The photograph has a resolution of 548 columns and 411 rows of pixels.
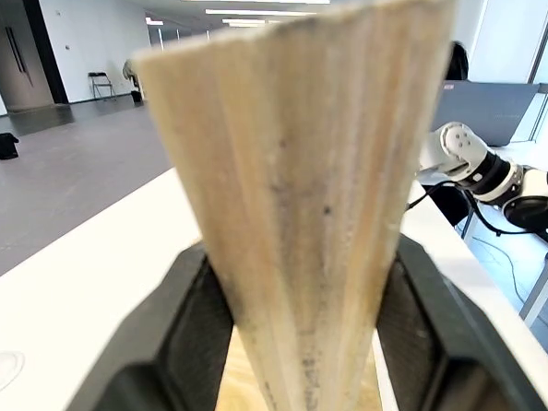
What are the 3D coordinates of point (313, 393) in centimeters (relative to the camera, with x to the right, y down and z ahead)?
(1.2, 5.9, 8.3)

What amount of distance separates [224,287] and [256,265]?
1.5 centimetres

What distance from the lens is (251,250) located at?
0.198ft

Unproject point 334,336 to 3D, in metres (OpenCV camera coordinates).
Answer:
(0.016, 0.035, 0.071)

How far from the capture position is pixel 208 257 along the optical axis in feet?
0.225

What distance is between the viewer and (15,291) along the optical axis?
0.379m

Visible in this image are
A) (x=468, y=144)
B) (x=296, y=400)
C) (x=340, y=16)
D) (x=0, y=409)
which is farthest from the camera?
(x=468, y=144)

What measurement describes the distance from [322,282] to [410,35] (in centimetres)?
4.8

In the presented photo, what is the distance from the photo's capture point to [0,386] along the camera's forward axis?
0.876ft

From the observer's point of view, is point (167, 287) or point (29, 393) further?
point (29, 393)

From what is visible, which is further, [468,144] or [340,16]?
[468,144]

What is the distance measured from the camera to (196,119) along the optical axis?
2.04 inches

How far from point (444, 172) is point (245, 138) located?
1.426 feet

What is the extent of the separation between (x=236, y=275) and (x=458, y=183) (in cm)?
45.3

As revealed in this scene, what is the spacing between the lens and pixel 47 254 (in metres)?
0.449

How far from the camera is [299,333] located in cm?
7.0

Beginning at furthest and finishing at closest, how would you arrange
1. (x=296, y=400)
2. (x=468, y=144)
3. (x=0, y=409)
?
(x=468, y=144)
(x=0, y=409)
(x=296, y=400)

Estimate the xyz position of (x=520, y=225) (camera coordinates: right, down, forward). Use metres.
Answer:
(0.357, 0.029, 0.391)

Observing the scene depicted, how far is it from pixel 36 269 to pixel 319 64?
528mm

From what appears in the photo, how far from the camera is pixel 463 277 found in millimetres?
355

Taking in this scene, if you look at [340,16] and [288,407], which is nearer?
[340,16]

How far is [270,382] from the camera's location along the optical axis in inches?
3.38
